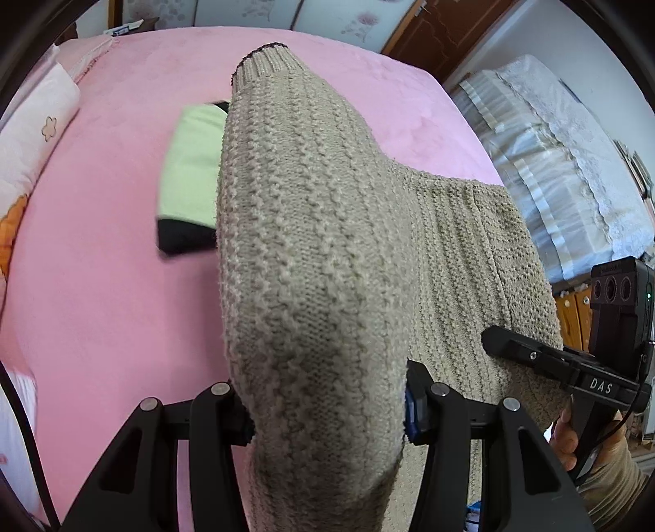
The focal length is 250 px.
Prompt: If I'm looking through this camera, how far away is pixel 197,299?
Response: 0.330 m

Prompt: From the camera, how far is pixel 128,148?
Response: 0.349 m

Prompt: Give me the depth of pixel 536,208.
Response: 0.940 m

Prompt: Order pixel 267,266 and pixel 177,346 by distance to the camera: which is closest?
Response: pixel 267,266

Prompt: What distance is there between pixel 128,148 and pixel 197,299?
Response: 0.376 m

Prompt: Estimate the distance between the camera and pixel 330,365.
Response: 0.062 m

Prompt: What distance separates pixel 411,106 from the camera?
Response: 0.725 m

